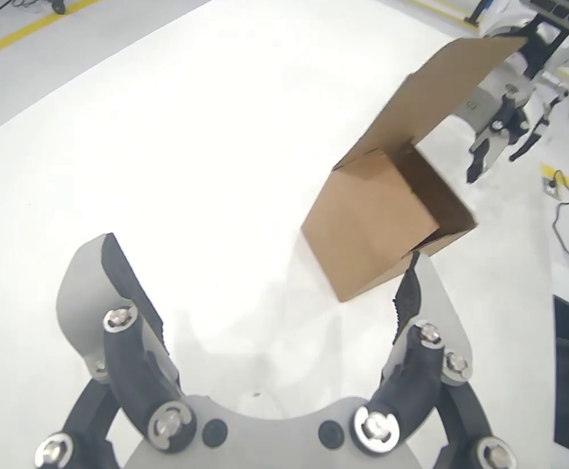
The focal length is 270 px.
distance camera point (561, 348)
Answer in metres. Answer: It's roughly 0.563 m from the lens.
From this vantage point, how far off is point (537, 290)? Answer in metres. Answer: It's about 0.285 m away.
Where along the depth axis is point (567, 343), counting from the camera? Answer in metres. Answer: 0.563 m, roughly.
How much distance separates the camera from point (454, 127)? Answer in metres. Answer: The depth is 0.404 m.
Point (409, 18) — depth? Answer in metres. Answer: It's roughly 0.580 m from the lens.
